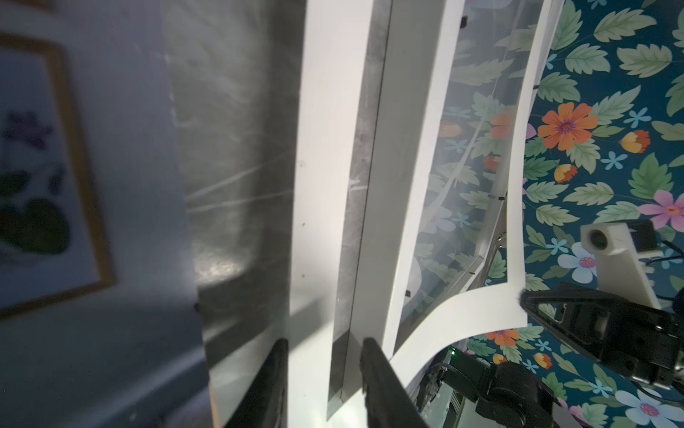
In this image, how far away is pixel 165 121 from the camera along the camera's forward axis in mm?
58

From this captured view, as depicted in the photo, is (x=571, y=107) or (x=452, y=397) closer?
(x=452, y=397)

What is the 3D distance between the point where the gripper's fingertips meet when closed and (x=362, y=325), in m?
0.065

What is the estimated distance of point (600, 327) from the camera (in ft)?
0.747

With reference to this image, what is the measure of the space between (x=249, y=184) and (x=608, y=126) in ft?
2.320

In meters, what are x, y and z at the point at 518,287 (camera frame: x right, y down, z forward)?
(0.212, 0.074, 0.264)

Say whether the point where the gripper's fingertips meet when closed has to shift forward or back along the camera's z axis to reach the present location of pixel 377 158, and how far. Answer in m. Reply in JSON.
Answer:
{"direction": "forward", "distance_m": 0.033}

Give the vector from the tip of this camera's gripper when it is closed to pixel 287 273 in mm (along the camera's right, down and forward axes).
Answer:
(-18, -28, 10)

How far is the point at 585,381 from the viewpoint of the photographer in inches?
22.10

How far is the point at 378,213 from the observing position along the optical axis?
0.434ft

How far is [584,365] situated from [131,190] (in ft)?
2.894

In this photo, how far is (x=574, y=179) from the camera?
1.678 ft

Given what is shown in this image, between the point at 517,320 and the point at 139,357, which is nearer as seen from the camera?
the point at 139,357

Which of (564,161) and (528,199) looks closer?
(564,161)

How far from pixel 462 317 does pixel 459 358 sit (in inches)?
8.57

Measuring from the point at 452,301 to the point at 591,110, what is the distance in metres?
0.535

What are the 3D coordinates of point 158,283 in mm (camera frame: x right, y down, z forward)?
(-48, 17, 66)

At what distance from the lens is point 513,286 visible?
263 mm

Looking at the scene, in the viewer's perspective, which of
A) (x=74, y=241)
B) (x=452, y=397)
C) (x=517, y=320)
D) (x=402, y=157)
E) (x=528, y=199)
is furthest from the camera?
(x=528, y=199)

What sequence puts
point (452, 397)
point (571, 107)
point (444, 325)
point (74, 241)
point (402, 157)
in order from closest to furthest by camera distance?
1. point (74, 241)
2. point (402, 157)
3. point (444, 325)
4. point (452, 397)
5. point (571, 107)

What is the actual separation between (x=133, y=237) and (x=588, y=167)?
0.739m

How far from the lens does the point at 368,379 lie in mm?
82

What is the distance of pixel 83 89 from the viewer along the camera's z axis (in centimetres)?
4.7

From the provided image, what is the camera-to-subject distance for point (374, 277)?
141mm

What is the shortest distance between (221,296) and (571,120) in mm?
718

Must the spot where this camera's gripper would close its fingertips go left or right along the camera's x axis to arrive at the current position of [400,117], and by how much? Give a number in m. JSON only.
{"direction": "right", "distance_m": 0.035}

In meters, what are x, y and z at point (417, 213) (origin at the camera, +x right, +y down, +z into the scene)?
(0.047, -0.002, 0.126)
